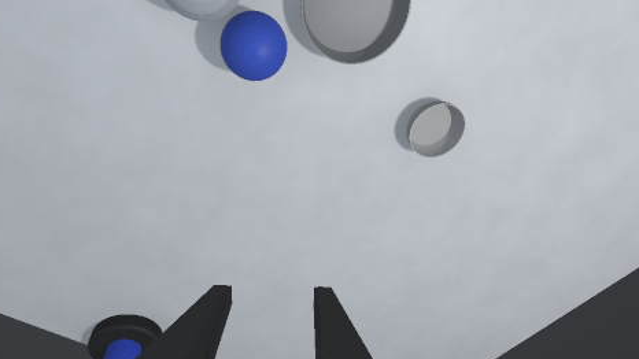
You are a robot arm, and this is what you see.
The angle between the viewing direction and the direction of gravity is 33°.
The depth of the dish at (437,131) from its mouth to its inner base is 2 cm.
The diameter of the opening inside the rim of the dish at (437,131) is 6 cm.
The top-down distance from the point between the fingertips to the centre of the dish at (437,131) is 21 cm.
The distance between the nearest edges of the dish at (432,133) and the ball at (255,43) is 15 cm.
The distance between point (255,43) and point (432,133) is 23 cm.
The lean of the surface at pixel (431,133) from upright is 90°.
